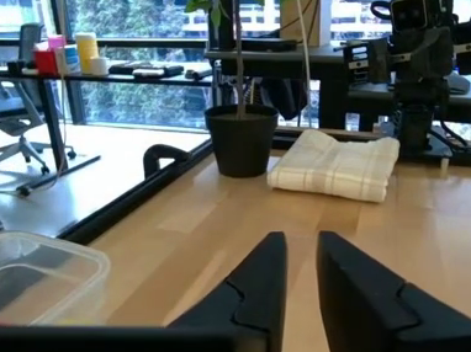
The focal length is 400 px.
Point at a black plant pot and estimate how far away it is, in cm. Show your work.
Pixel: (242, 137)
Edge pixels: (212, 140), (271, 140)
Apparent size = 271 - 212 = 59 px
Actual size ≈ 9.3 cm
Distance from the camera = focal length × actual size / apparent size = 400 × 9.3 / 59 = 63.1 cm
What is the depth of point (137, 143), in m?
3.425
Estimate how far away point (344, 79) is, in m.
1.010
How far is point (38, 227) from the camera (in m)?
2.117
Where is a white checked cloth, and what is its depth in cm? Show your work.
Pixel: (327, 165)
Edge pixels: (284, 156), (392, 171)
Apparent size = √((392 - 284)² + (171 - 156)²) = 109 px
Actual size ≈ 15.9 cm
Distance from the camera = focal length × actual size / apparent size = 400 × 15.9 / 109 = 58.3 cm
